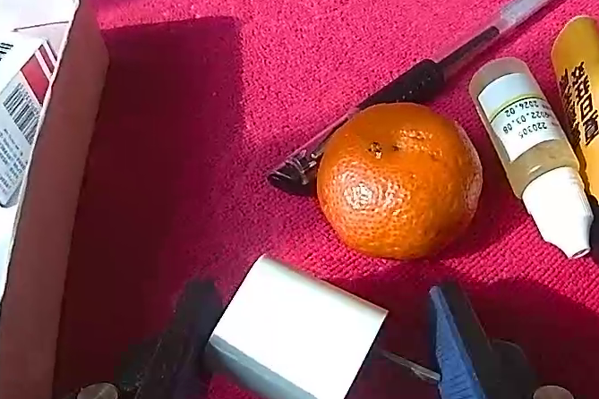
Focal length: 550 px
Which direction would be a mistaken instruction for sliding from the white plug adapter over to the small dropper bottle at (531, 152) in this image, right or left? left
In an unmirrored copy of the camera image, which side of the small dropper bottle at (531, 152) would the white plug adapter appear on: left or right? left
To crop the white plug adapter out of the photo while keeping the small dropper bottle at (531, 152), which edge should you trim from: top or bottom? bottom
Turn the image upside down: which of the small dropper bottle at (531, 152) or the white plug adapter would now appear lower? the small dropper bottle
